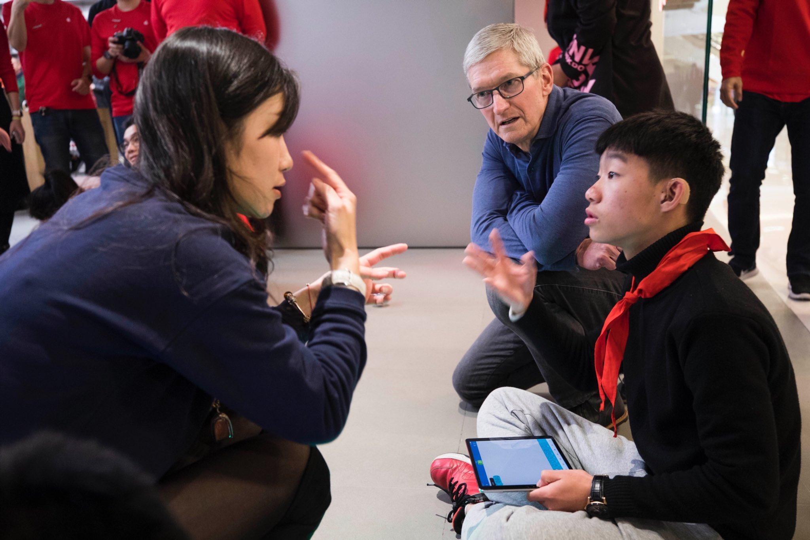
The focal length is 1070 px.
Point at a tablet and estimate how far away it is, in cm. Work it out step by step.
Location: (513, 461)
Edge pixels: (472, 465), (567, 460)
Size in pixels = √((567 − 472)² + (465 − 460)²) = 95 px
True size ≈ 19.5 cm
Distance = focal length × true size ÷ size in pixels = 1070 × 19.5 ÷ 95 = 219.6 cm
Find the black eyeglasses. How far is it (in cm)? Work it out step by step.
Location: (500, 89)
Edge pixels: (470, 103), (538, 68)
Size in pixels = √((538 − 470)² + (103 − 68)²) = 76 px
True size ≈ 18.5 cm
Distance = focal length × true size ÷ size in pixels = 1070 × 18.5 ÷ 76 = 260.5 cm
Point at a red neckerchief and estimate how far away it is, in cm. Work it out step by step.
Location: (646, 289)
Edge pixels: (600, 409), (707, 229)
Size in pixels = √((707 − 600)² + (409 − 229)²) = 209 px
True size ≈ 39.5 cm
Distance = focal length × true size ÷ size in pixels = 1070 × 39.5 ÷ 209 = 202.2 cm
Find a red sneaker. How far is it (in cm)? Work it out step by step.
Location: (456, 484)
Edge pixels: (448, 453), (460, 533)
Size in pixels = √((460 − 448)² + (533 − 453)²) = 81 px
True size ≈ 17.7 cm
Distance = focal length × true size ÷ size in pixels = 1070 × 17.7 ÷ 81 = 233.8 cm
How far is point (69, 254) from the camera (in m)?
1.640
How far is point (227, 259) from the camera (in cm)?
165.6
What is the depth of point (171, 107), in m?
1.718
